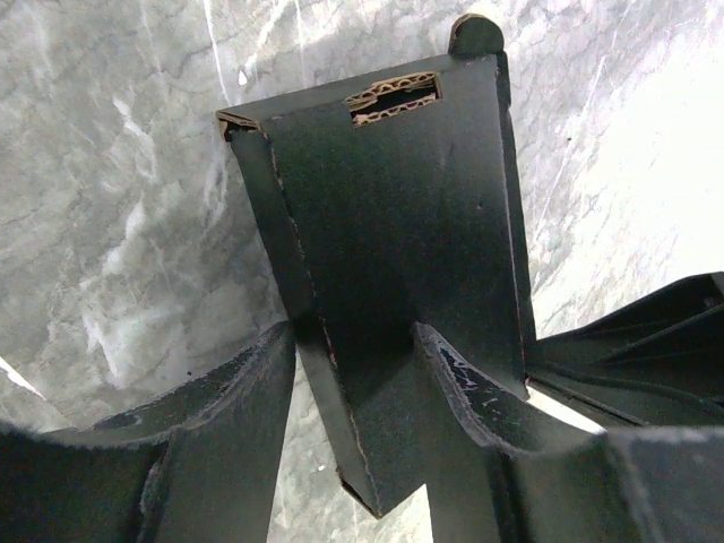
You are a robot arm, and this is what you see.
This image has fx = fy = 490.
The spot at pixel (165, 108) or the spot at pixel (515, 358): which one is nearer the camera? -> The spot at pixel (165, 108), I think.
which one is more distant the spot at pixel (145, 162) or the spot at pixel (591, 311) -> That's the spot at pixel (591, 311).
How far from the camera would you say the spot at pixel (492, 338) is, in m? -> Approximately 0.174m.
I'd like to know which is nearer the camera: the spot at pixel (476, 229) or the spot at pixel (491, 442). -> The spot at pixel (491, 442), by the look of it.
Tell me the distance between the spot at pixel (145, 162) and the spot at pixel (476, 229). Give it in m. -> Close to 0.098m.
